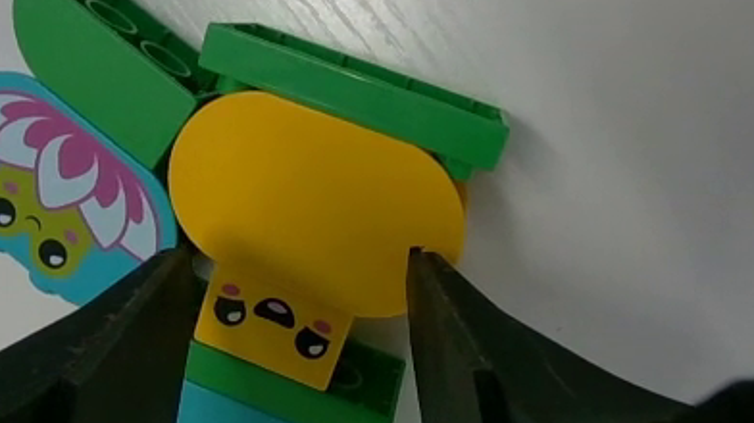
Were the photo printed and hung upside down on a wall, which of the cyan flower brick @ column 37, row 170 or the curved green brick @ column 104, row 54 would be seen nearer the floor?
the curved green brick
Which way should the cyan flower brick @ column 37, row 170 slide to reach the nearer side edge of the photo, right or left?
left
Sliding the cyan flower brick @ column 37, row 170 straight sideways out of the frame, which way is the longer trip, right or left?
right
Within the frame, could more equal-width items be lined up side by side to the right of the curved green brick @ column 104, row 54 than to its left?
yes
